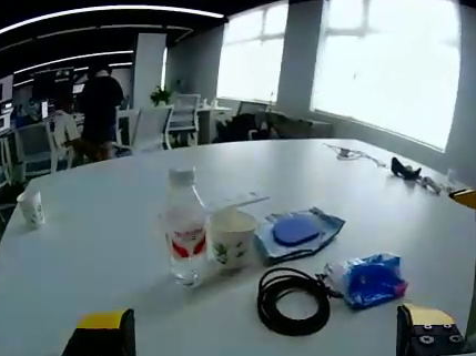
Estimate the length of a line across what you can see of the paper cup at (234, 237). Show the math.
Real span ~ 9.9 cm
Edge pixels: (234, 209), (234, 270)
Span in the image = 270 - 209 = 61 px
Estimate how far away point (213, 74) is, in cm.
419.3
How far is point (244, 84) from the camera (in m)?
3.667
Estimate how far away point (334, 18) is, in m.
2.126
